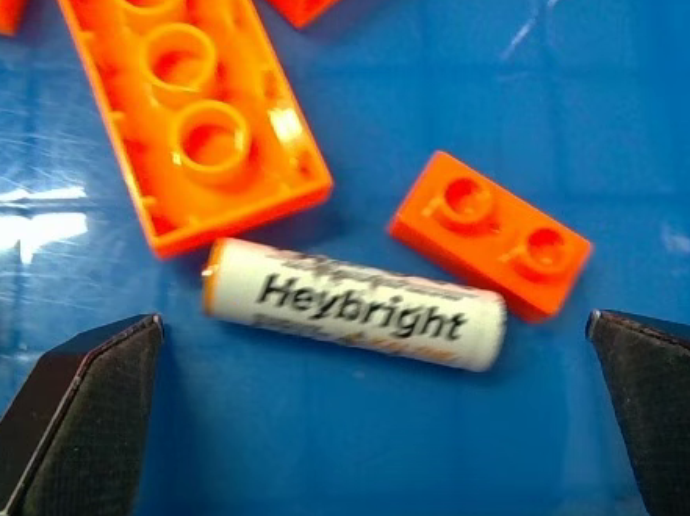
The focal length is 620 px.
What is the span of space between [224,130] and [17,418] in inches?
2.28

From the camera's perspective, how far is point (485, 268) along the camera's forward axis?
0.357 ft

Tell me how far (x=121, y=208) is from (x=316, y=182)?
0.119ft

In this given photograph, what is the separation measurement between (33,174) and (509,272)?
0.086 m

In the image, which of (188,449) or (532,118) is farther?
(532,118)

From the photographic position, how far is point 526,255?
0.108m

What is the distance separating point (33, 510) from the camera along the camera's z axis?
5.6 centimetres

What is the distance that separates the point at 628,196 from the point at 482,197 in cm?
3.5

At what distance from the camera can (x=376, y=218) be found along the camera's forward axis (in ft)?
0.379

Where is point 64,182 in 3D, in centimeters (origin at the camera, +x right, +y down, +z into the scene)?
(-5.1, -1.4, 10.8)

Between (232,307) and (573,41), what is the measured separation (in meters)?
0.093

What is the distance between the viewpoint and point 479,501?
105 millimetres

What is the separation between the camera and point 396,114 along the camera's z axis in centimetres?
12.3

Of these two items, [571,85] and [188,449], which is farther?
[571,85]

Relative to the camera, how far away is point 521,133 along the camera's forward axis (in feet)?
0.418

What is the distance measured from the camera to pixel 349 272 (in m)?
0.099

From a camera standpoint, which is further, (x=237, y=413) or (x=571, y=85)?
(x=571, y=85)

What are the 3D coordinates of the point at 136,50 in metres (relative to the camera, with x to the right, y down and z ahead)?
(-0.036, -0.036, 0.105)

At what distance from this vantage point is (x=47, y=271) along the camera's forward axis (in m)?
0.104

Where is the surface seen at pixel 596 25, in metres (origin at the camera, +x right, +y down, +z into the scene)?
(0.053, -0.049, 0.139)

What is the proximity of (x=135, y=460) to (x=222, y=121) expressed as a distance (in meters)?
0.055
